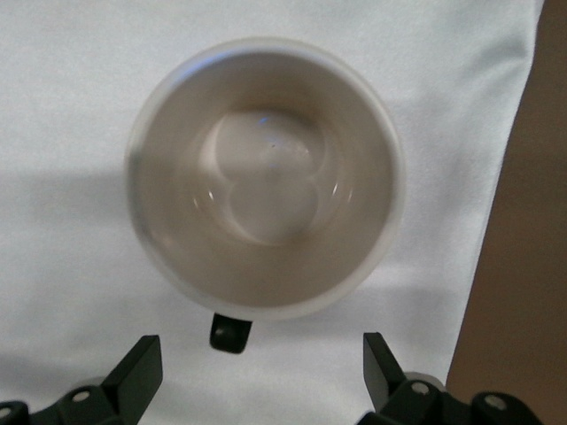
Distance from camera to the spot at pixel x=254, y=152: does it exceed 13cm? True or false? true
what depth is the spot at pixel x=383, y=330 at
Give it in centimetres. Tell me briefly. Roughly 20.7cm from the viewpoint.
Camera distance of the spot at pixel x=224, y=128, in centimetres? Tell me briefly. 19.3cm.
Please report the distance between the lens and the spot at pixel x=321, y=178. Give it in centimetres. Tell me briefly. Approximately 19.7cm.
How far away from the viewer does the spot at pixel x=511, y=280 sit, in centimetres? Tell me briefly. 21.0cm or so.
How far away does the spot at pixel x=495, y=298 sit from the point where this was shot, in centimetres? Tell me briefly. Around 21.2cm.
